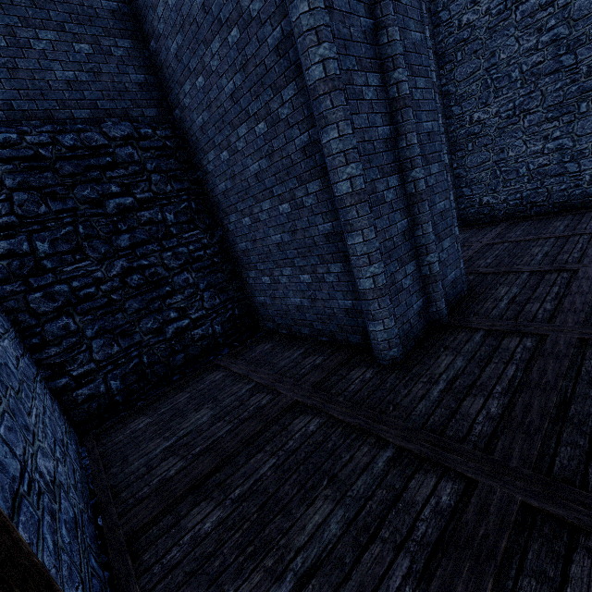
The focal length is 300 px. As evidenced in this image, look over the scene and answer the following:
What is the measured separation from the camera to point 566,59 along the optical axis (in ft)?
32.4

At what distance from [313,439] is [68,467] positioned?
3.24 metres

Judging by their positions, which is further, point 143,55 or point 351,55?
point 143,55

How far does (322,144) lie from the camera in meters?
4.39

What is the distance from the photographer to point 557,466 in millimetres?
2727

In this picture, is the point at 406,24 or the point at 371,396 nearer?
the point at 371,396

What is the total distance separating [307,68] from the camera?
13.1 ft

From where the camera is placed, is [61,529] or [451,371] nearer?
[61,529]

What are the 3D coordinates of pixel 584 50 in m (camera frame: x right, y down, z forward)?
(9.30, -7.93, 9.55)

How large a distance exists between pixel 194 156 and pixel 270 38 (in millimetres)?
3763

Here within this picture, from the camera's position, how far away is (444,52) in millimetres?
12133

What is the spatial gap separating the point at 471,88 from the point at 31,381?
16.5 meters

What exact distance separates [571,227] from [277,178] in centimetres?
950

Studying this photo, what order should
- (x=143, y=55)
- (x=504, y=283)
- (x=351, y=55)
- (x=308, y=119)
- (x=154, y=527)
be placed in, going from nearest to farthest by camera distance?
(x=154, y=527)
(x=351, y=55)
(x=308, y=119)
(x=504, y=283)
(x=143, y=55)

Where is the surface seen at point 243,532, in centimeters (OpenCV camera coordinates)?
(-53, 239, 299)

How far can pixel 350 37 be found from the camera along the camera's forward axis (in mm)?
4113

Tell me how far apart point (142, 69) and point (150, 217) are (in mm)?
3693

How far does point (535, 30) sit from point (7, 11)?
1489 centimetres

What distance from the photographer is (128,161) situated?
6750mm

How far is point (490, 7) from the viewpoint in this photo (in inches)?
421

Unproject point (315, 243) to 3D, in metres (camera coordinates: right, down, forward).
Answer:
(0.38, -1.00, 5.69)

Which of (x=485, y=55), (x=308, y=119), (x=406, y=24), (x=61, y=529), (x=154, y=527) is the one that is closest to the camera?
(x=61, y=529)

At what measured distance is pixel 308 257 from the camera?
19.7 feet
